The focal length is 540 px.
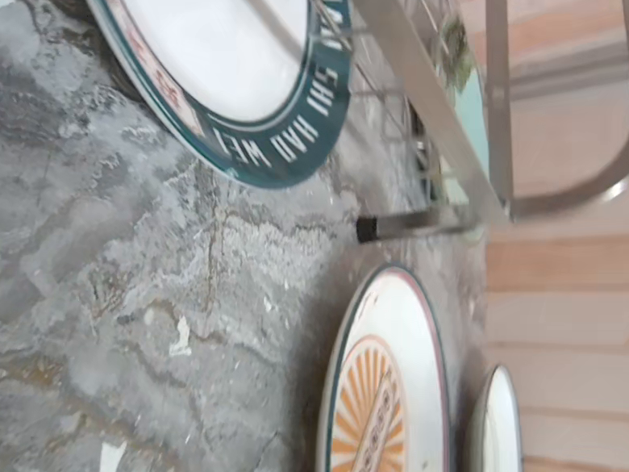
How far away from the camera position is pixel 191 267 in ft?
0.66

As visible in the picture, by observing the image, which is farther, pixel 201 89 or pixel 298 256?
pixel 298 256

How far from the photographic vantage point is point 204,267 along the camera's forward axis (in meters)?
0.21

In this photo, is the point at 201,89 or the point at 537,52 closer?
the point at 201,89

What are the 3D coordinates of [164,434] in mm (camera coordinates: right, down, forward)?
(-53, 64, 181)

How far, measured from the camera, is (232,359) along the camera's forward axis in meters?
0.22

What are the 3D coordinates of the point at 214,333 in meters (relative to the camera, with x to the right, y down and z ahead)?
(-0.041, 0.036, 0.209)

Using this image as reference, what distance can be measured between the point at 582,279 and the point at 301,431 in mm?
554

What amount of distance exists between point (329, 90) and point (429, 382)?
8.43 inches

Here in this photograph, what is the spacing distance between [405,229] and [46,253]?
23.0 cm

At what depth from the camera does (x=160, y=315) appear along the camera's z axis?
18.3 cm

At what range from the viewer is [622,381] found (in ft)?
2.19

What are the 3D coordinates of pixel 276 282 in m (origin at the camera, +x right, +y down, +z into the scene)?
(-0.020, 0.021, 0.254)

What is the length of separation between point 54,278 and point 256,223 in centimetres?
11.0

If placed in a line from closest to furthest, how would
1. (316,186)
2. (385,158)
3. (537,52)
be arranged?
(316,186)
(385,158)
(537,52)

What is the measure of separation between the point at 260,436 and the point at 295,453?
0.03 metres

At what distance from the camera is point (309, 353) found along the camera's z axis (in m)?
0.28

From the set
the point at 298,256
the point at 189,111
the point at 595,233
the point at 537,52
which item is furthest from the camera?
the point at 537,52

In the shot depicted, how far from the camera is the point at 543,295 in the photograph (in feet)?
2.38

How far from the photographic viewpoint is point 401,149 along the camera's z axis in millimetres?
437

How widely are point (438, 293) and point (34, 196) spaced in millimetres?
408

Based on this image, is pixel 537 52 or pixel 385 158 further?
pixel 537 52

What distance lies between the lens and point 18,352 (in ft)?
0.44
